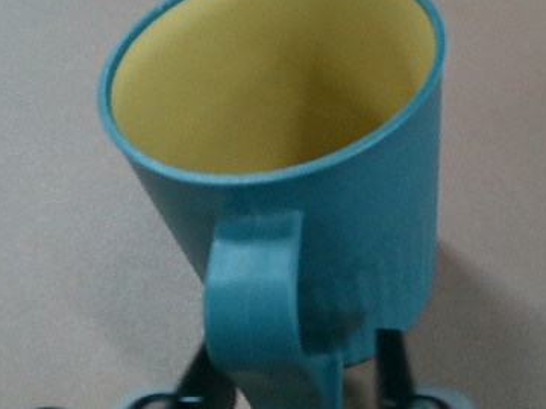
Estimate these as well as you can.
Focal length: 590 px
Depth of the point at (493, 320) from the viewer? approximately 7.3 in
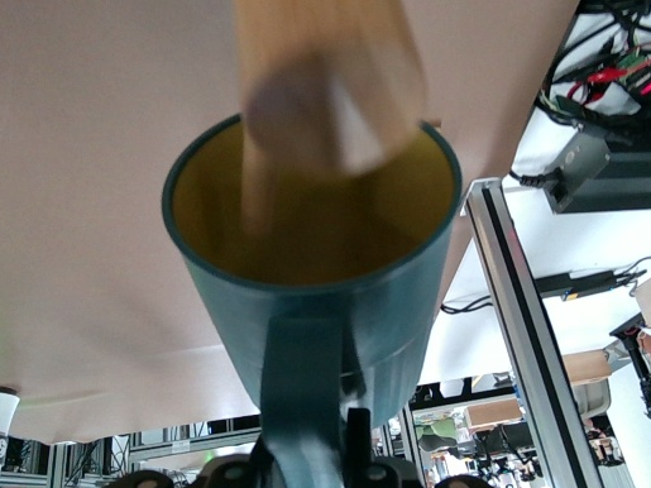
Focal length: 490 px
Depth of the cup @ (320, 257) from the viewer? approximately 7.0 in
